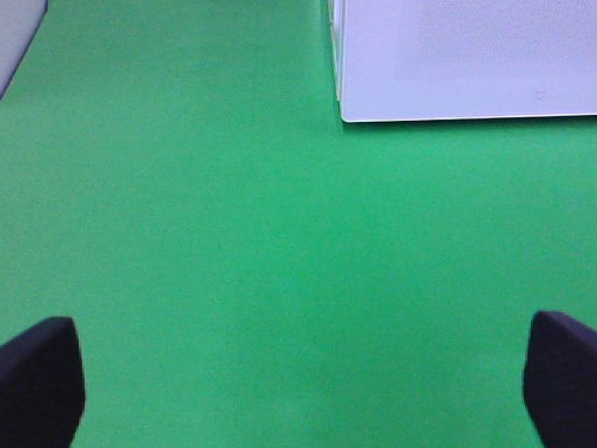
(1) How far off is the surface at (449, 74) from whoever took this picture in cm? Number only.
Solution: 49.9
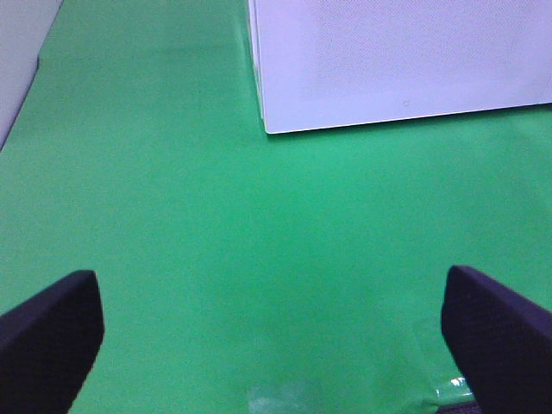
(2) How far off is the surface at (377, 65) from whoever took this picture in cm? Number only.
Solution: 49.2
